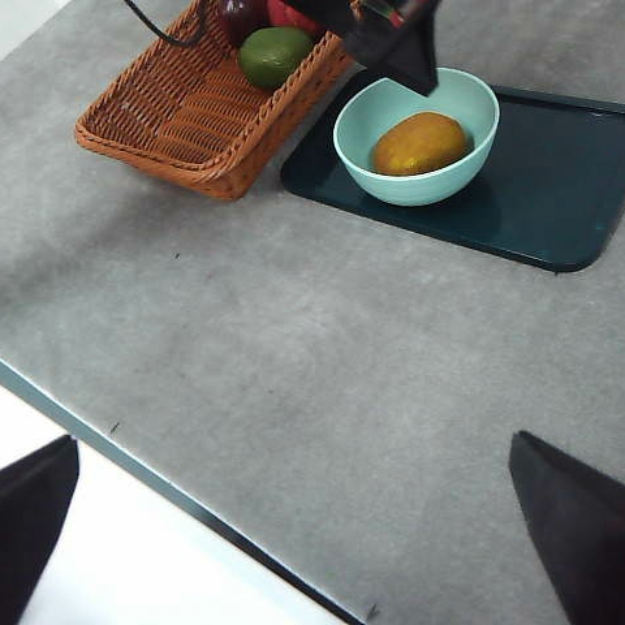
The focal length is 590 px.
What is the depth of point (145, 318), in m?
0.479
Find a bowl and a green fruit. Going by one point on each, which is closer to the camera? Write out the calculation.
Bowl: at (461, 97), depth: about 45.3 cm
Green fruit: at (271, 55), depth: about 53.6 cm
Depths: 45.3 < 53.6
Closer: bowl
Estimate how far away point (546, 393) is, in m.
0.359
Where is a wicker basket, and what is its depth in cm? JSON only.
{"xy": [181, 116], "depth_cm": 60.4}
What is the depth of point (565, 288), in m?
0.394
